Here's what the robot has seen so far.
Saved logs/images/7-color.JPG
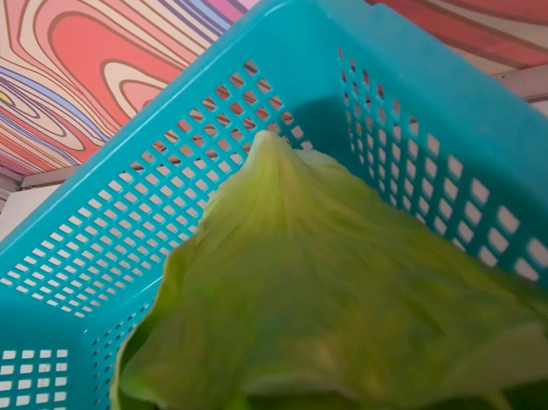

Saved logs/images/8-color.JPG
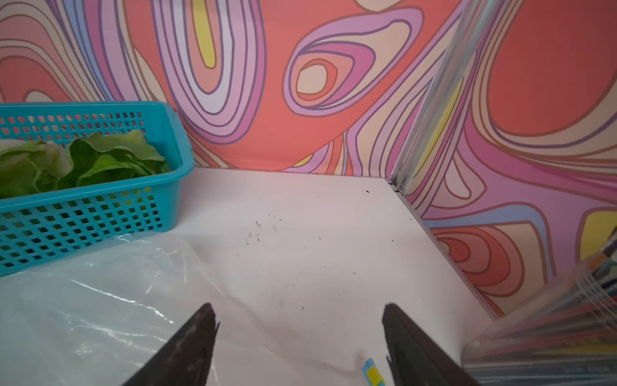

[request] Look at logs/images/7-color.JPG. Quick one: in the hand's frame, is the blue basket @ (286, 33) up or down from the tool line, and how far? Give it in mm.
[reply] 72 mm up.
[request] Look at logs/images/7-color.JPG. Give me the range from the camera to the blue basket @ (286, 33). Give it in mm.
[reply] Approx. 174 mm.
